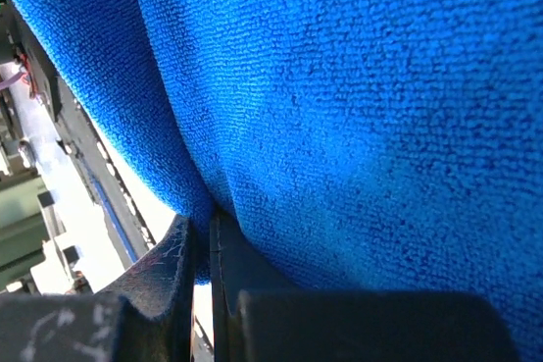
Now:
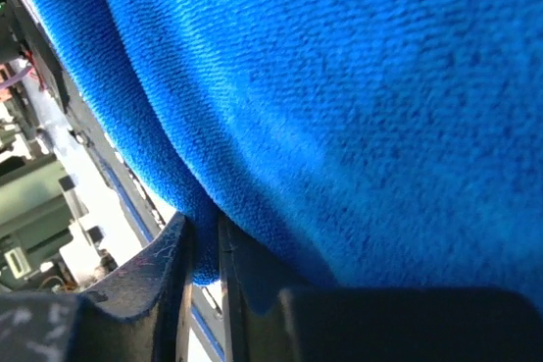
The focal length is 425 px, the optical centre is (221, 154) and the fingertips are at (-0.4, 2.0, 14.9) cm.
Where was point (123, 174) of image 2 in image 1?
[113, 187]
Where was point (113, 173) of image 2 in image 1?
[101, 186]
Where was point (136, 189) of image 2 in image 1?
[126, 204]
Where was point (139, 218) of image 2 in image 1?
[125, 236]
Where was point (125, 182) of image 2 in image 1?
[114, 197]
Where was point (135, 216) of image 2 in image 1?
[121, 234]
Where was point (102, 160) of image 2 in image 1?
[90, 172]
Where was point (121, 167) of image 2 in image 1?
[111, 180]
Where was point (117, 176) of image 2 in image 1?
[105, 190]
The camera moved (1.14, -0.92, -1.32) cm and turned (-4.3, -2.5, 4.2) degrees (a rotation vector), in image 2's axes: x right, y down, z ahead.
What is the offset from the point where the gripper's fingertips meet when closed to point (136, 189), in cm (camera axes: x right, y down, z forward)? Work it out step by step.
Match in image 1: (126, 204)
Lens distortion: small, but the parallax is too slight for a reliable depth
Depth: about 33.4 cm
Right of the camera = (x - centre x) * depth / focal length = (136 - 221) * 33.4 / 425 = -6.7 cm
Down from the camera = (y - centre y) * depth / focal length = (189 - 154) * 33.4 / 425 = 2.8 cm
Offset = (right, down, depth) - fingertips = (-6.7, 2.8, 33.4) - (-0.4, 2.0, 14.9) = (-6.3, 0.8, 18.5) cm
If I closed now, would that point be between the fingertips? no
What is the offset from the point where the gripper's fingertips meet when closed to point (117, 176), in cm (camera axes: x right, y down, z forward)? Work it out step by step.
Match in image 1: (105, 190)
Lens distortion: small, but the parallax is too slight for a reliable depth
Depth: about 37.9 cm
Right of the camera = (x - centre x) * depth / focal length = (117 - 221) * 37.9 / 425 = -9.3 cm
Down from the camera = (y - centre y) * depth / focal length = (176 - 154) * 37.9 / 425 = 2.0 cm
Offset = (right, down, depth) - fingertips = (-9.3, 2.0, 37.9) - (-0.4, 2.0, 14.9) = (-8.9, 0.0, 23.0) cm
If I closed now, would that point be between the fingertips? no
